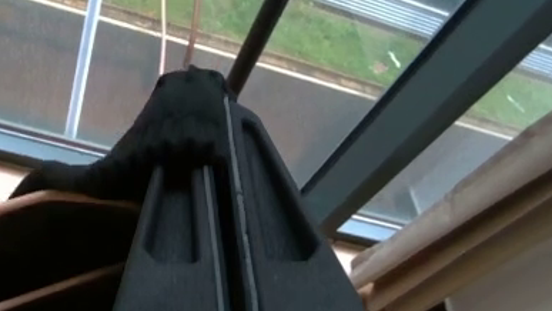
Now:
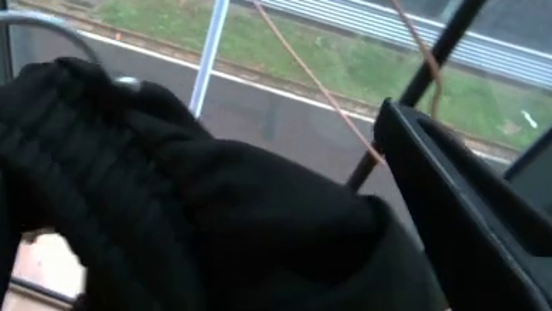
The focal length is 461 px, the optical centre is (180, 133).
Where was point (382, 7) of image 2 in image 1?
out of view
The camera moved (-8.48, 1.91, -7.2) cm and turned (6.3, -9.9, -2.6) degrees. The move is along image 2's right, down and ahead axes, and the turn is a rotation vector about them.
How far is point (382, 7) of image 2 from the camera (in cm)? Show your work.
Match in image 1: out of view, so can't triangulate
Depth: about 90.3 cm
